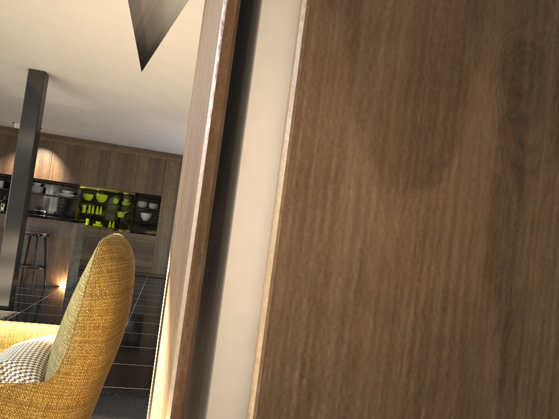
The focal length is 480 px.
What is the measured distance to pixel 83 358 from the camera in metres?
1.40

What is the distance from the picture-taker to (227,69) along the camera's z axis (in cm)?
39

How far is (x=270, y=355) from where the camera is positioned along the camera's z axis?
38cm

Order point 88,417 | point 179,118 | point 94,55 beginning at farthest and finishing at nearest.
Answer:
1. point 179,118
2. point 94,55
3. point 88,417

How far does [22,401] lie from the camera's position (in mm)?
1318

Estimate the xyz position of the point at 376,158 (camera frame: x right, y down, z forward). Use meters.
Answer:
(0.08, -0.05, 0.40)

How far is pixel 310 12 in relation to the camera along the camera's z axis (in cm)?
39

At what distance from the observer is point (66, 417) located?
4.58ft

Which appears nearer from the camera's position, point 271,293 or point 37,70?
point 271,293

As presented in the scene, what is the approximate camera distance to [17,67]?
215 inches

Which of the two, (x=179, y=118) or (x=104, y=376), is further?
(x=179, y=118)

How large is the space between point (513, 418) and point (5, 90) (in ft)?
25.0

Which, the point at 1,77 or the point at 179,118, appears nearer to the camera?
the point at 1,77

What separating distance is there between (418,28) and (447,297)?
0.23m

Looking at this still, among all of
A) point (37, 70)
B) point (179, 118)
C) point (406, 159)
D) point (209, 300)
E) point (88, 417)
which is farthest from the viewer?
point (179, 118)

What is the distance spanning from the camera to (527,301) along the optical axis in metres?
0.43

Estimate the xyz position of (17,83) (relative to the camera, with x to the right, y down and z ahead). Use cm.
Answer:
(-336, -170, 621)

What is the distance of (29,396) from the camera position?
4.35 feet

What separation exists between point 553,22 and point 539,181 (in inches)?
5.8

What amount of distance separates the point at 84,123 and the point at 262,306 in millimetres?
8779

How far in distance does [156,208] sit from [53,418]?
987cm

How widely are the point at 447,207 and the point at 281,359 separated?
189 mm

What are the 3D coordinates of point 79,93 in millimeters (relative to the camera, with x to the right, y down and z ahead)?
(-2599, -1597, 6305)
